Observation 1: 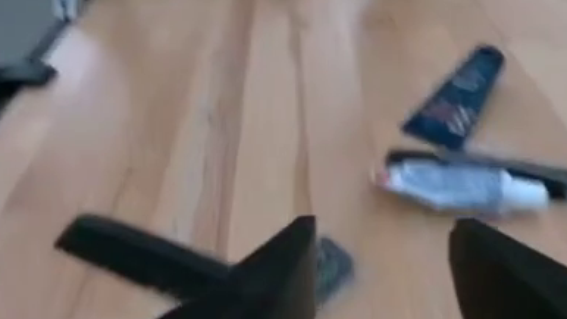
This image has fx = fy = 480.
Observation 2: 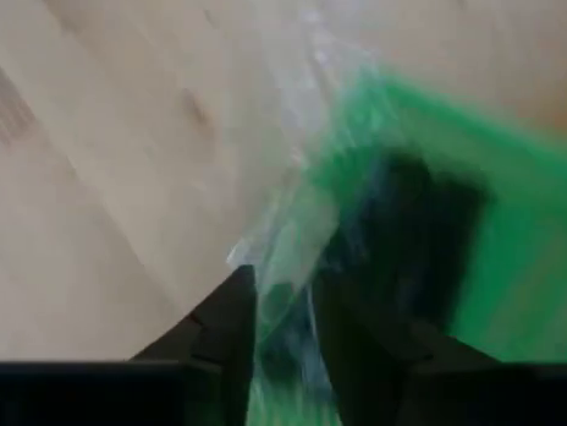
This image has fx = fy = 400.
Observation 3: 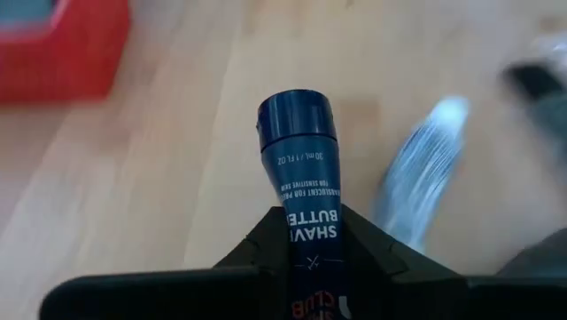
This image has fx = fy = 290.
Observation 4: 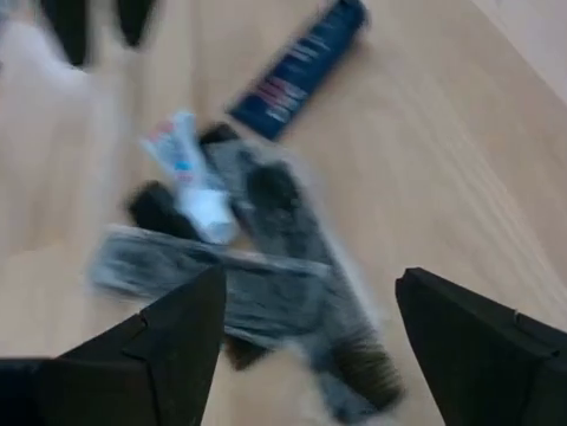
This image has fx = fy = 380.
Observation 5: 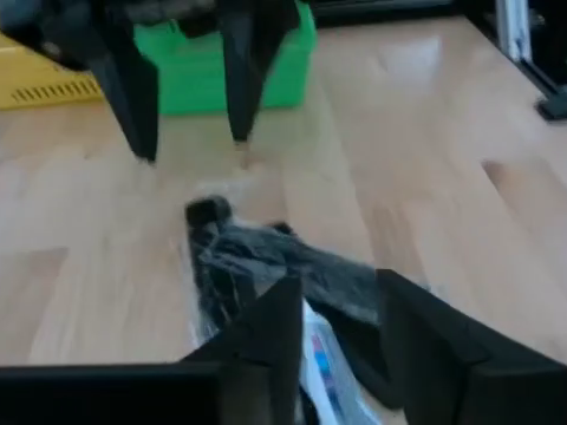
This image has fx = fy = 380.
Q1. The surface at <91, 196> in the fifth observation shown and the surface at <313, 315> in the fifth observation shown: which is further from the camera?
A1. the surface at <91, 196> in the fifth observation shown

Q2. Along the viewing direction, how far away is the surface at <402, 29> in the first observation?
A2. 44.4 cm

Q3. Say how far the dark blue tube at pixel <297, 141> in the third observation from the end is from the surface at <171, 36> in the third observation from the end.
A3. 16.7 cm

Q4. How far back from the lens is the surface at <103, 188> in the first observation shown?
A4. 31.4 cm

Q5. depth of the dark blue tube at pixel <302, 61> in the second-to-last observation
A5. 23.3 cm

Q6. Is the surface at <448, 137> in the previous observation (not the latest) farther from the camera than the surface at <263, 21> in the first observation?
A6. no

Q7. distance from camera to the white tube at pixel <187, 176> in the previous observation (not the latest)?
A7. 20.5 cm

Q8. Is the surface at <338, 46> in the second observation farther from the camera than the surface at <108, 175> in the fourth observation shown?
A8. no

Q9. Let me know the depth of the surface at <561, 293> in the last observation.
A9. 19.3 cm

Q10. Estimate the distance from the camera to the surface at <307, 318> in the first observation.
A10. 9.1 cm

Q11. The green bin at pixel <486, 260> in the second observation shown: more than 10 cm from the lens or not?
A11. yes

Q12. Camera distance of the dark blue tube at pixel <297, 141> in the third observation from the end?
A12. 8.9 cm

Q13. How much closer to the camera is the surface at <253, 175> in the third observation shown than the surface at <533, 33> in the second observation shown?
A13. 3.4 cm

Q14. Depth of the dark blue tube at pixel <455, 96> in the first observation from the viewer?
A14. 34.6 cm

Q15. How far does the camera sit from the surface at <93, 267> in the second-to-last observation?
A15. 20.8 cm

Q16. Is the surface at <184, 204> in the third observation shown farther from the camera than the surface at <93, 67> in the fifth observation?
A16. no

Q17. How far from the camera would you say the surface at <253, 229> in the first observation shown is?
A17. 27.6 cm

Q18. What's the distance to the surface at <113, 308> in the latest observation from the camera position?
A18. 21.4 cm

